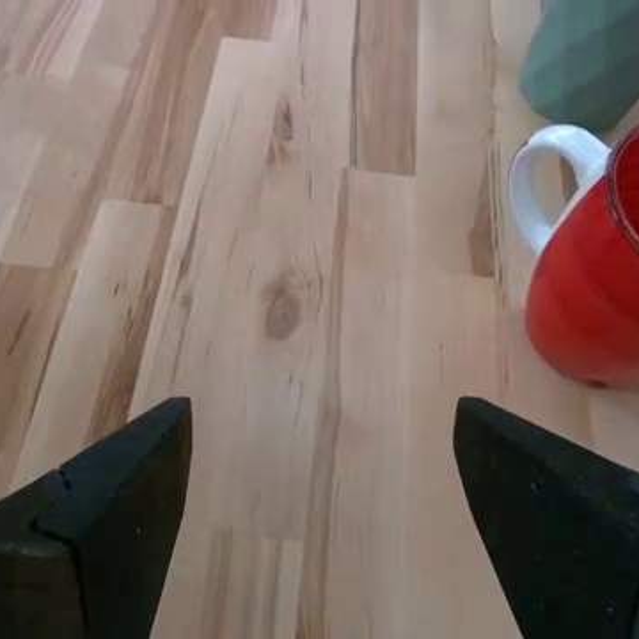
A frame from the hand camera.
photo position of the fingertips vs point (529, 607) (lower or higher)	Higher.
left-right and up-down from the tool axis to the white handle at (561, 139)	10.8 cm to the right, then 4.7 cm up.
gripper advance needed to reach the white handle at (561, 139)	15.6 cm.
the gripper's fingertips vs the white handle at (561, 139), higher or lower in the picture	Lower.
